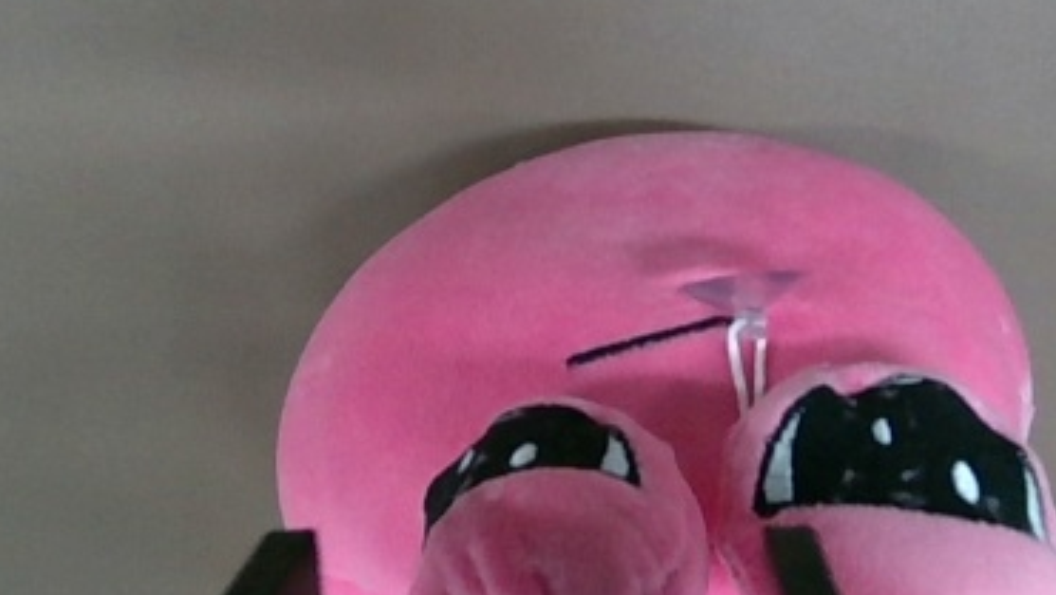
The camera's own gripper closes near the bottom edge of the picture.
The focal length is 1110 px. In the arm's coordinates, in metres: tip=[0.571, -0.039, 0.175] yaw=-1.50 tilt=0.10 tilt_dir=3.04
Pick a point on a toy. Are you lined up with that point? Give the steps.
Toy: pixel (647, 351)
Spot straight below the gripper: (540, 573)
Error right in the image ≈ 0.018 m
Error up in the image ≈ 0.008 m
Image right, in the arm's axes = (cos(yaw), sin(yaw)) = (cos(-1.50), sin(-1.50)) = (0.071, -0.997)
Image up, in the arm's axes = (-sin(yaw), cos(yaw)) = (0.997, 0.071)
Move = error right × image right + error up × image up = 0.018 × (0.071, -0.997) + 0.008 × (0.997, 0.071) = (0.009, -0.017) m
Target = tip + move = (0.571, -0.039) + (0.009, -0.017) = (0.580, -0.056) m
Length of the move = √(0.009² + (-0.017)²) = 0.019 m
Lined up (within 0.02 m)? 0.019 < 0.02, so yes
